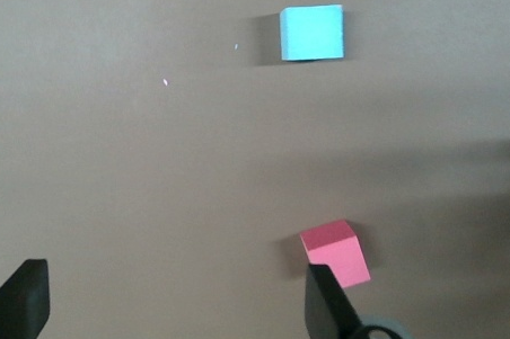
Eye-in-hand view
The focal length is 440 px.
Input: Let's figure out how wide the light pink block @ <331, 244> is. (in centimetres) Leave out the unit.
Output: 5.9
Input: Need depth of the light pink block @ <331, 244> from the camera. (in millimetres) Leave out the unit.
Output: 523
